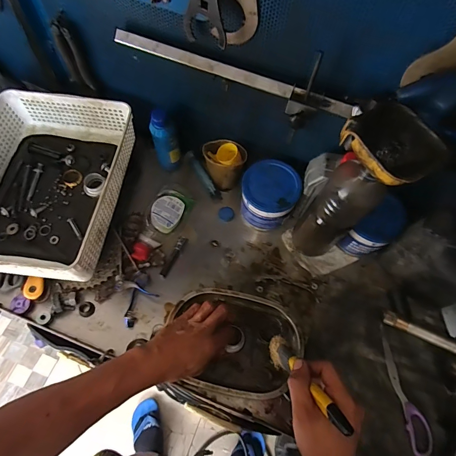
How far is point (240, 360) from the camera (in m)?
0.54
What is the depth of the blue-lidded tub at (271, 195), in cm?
63.7
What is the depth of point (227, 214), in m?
0.67
